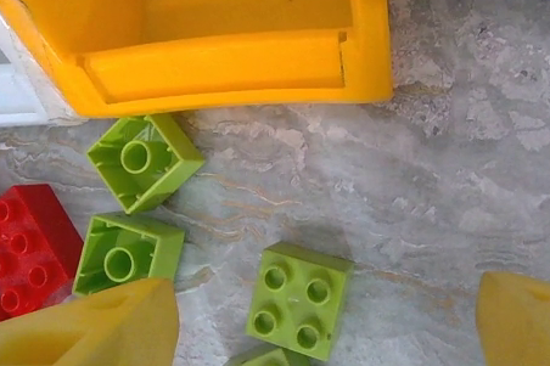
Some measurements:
Moving the green brick at column 299, row 293 only sideways to close the gap with the red lego at column 26, row 242, does it go right or left?
=> left
If the robot finishes with the red lego at column 26, row 242 and moves on to the green brick at column 299, row 293, is its sideways motion in the image to the left or right?
=> right
